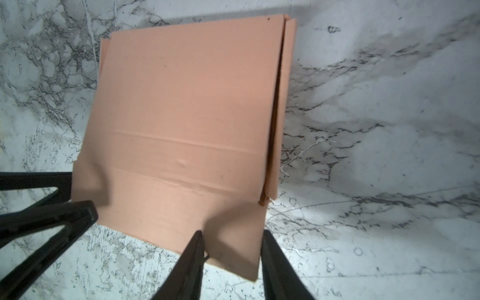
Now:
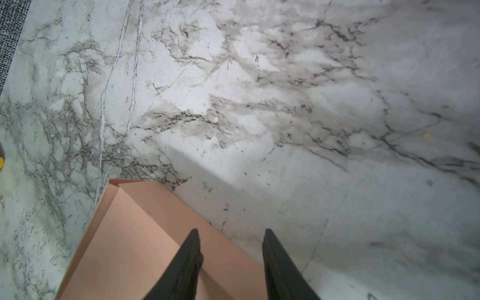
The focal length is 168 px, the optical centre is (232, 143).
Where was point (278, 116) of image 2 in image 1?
out of view
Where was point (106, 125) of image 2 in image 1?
[92, 20]
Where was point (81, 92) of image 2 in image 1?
[59, 3]
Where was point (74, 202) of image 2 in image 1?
[77, 102]
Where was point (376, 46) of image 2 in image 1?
out of view
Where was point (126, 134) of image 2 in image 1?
[114, 17]
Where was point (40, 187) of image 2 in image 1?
[38, 109]
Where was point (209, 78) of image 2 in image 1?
out of view
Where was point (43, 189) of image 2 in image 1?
[42, 109]
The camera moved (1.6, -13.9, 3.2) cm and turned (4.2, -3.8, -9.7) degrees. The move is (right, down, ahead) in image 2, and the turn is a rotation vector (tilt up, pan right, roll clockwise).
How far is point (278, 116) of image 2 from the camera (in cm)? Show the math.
Match in image 1: out of view, so can't triangulate
Depth ~ 12.7 cm
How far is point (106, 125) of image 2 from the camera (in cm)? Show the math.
Match in image 1: (92, 20)
Lens distortion: small, but non-square pixels can throw off triangulation
Depth ~ 20.6 cm
